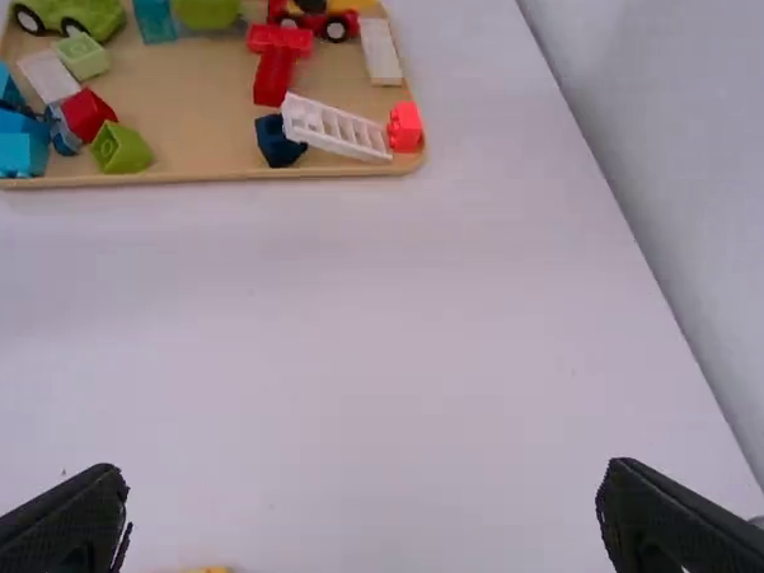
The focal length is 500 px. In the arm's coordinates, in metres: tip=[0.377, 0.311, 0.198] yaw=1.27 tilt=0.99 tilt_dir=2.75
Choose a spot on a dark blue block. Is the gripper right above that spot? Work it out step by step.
Dark blue block: pixel (280, 151)
Spot straight below the gripper: (313, 563)
Error right in the image ≈ -0.042 m
Error up in the image ≈ 0.305 m
Image right, in the arm's axes = (cos(yaw), sin(yaw)) = (cos(1.27), sin(1.27)) = (0.296, 0.955)
Image up, in the arm's axes = (-sin(yaw), cos(yaw)) = (-0.955, 0.296)
Move = error right × image right + error up × image up = -0.042 × (0.296, 0.955) + 0.305 × (-0.955, 0.296) = (-0.304, 0.050) m
New position = tip + move = (0.377, 0.311) + (-0.304, 0.050) = (0.073, 0.361) m
Distance to move = √((-0.304)² + 0.050²) = 0.308 m
Lined up (within 0.02 m)? 0.308 ≥ 0.02, so no
